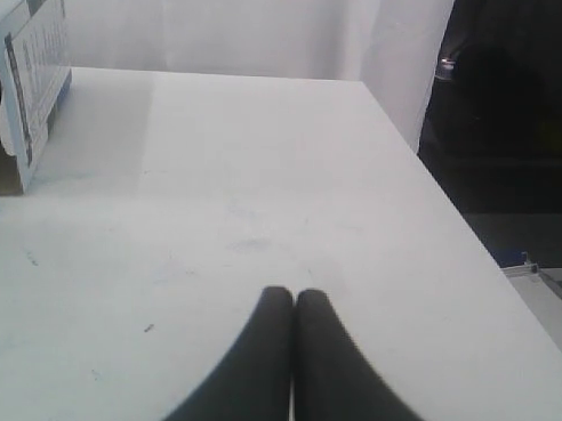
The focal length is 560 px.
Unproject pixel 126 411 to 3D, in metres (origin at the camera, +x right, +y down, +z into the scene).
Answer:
(-0.082, 0.107, 0.310)

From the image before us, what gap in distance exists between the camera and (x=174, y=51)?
779mm

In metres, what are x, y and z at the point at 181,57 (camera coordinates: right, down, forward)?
(-0.140, -0.215, 0.784)

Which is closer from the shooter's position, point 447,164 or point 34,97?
point 34,97

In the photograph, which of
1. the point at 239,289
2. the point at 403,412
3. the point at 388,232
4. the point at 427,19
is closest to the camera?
the point at 403,412

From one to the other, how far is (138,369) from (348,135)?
0.40m

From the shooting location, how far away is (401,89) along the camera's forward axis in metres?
0.86

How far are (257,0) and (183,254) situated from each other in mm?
464

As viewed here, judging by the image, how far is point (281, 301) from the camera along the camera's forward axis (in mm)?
112

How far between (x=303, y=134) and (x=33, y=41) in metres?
0.29

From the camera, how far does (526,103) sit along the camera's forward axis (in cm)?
208.8

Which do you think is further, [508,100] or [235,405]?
[508,100]

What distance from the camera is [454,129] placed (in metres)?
2.14

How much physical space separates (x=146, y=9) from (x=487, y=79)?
1.59m

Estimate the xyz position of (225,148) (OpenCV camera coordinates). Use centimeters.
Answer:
(-5.8, -6.4, 58.4)

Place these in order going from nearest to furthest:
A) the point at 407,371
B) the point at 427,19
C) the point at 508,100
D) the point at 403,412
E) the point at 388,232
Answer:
the point at 403,412 < the point at 407,371 < the point at 388,232 < the point at 427,19 < the point at 508,100

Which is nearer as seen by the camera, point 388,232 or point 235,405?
point 235,405

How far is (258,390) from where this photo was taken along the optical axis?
0.08 meters

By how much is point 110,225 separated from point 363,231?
0.21m

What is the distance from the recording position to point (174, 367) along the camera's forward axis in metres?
0.34

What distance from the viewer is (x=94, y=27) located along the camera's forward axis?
2.440 ft

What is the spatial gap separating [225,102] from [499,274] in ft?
1.28

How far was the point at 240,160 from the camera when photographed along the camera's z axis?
0.57 metres
